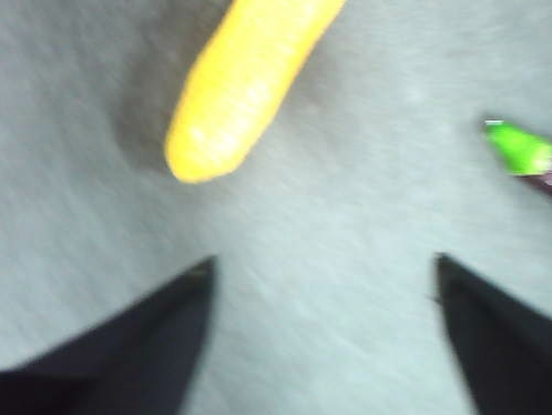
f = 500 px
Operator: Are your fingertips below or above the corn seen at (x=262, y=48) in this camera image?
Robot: below
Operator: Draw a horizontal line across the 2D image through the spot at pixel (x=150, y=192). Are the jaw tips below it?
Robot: yes
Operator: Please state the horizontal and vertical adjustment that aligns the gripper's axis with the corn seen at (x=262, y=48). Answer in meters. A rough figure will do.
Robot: left: 0.03, then up: 0.05
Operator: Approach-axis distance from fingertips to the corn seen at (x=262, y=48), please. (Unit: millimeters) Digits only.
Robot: 102
